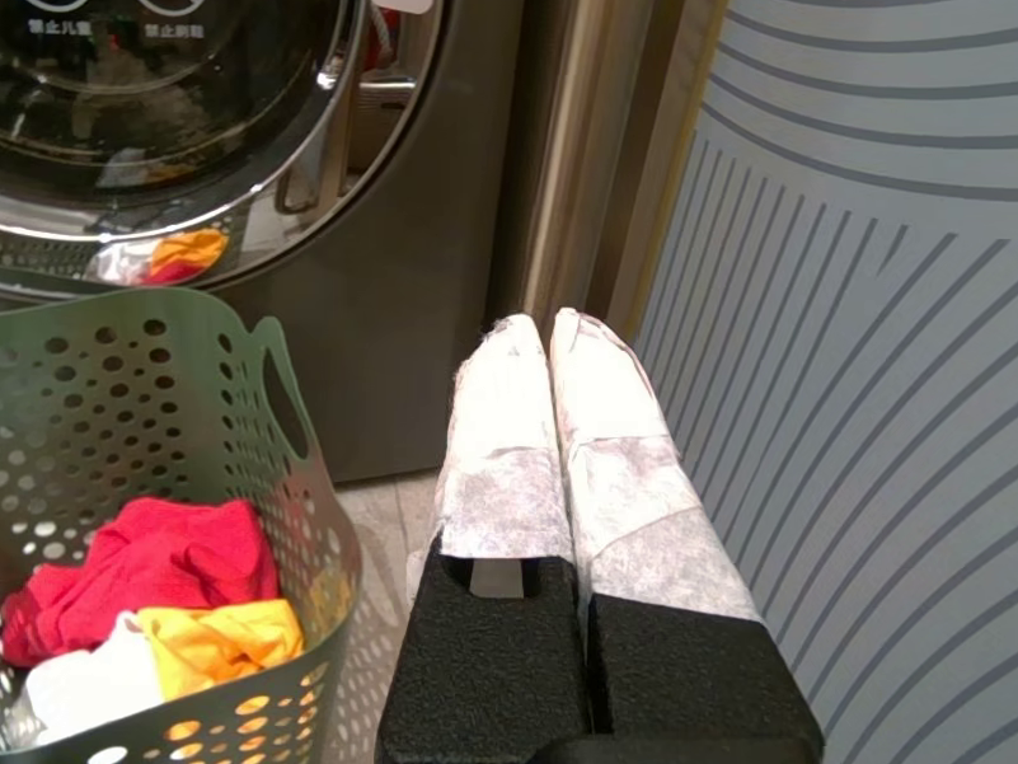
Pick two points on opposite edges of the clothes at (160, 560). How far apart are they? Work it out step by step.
Physical span ≈ 23.7 cm
Endpoints: (2, 606), (263, 532)
Span in pixels = √((263 - 2)² + (606 - 532)²) = 271 px
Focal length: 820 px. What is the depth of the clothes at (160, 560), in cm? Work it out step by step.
Depth = focal length · physical span / span in pixels = 820 · 23.7 / 271 = 71.7 cm
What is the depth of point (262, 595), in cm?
70.5
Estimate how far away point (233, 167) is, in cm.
66.2
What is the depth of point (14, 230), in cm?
63.2
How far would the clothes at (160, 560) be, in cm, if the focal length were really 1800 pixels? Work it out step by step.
Depth = focal length · physical span / span in pixels = 1800 · 23.7 / 271 = 157.4 cm
